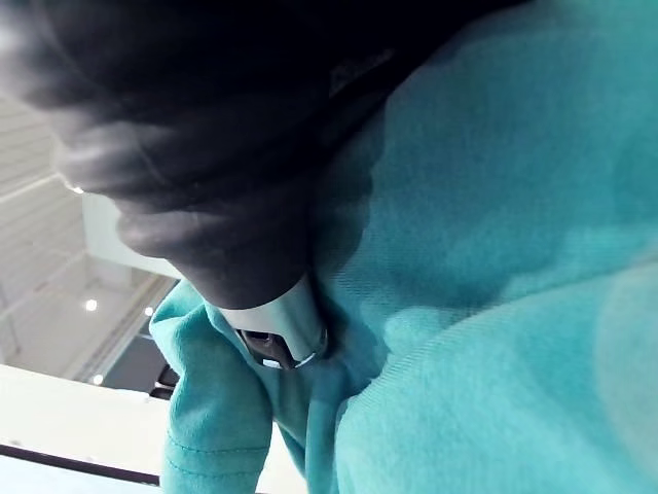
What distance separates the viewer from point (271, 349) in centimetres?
8.5

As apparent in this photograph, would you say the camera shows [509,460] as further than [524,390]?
No

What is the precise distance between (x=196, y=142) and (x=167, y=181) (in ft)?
0.041

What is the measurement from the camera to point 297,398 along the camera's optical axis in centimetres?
9.6

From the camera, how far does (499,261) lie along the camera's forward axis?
73 millimetres

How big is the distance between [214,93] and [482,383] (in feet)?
0.284

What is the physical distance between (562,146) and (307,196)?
0.054 meters

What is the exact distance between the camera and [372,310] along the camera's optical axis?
0.076 metres

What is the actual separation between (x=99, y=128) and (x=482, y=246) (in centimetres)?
9.0

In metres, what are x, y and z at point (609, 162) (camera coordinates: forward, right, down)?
(0.069, 0.065, -0.022)

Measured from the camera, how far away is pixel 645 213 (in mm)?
65

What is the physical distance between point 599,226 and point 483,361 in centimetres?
3.9

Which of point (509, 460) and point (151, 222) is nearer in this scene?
point (509, 460)

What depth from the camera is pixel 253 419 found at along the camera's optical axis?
10.9 cm

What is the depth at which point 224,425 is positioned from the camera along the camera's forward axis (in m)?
0.107

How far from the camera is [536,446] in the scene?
0.062m

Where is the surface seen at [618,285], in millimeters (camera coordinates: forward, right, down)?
(81, 79, 7)

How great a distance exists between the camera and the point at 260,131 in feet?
0.234

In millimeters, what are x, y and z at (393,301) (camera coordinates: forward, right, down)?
(74, 17, 10)

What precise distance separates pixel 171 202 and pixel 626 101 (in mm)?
99
